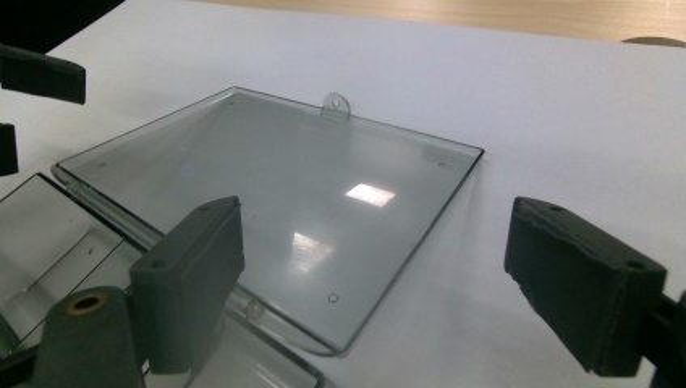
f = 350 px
What's the depth to the spot at pixel (317, 113)? Tell me briefly. -> 0.224 metres or so.
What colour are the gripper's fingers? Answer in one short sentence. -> The gripper's fingers are black.
Can you tell how far the spot at pixel (605, 186) is from the camera? Tell me briefly. -> About 0.153 metres from the camera.
The spot at pixel (520, 59): how much farther than the hinge at (122, 220)? Answer in a sentence. -> My estimate is 0.081 metres.
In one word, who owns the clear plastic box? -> Unknown.
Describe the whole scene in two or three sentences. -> A transparent plastic box with its lid open lies on a white surface, with light reflecting off the lid. Dark gripper fingers reach in from the sides of the view. A strip of wood-coloured surface is visible along the top.
Not the pixel distance, the real one: how far is the spot at pixel (75, 225) from the hinge at (122, 220)? Tell me briefly. -> roughly 0.107 metres
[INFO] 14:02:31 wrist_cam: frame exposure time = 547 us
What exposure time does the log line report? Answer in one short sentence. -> The log line reports an exposure time of 547 us.
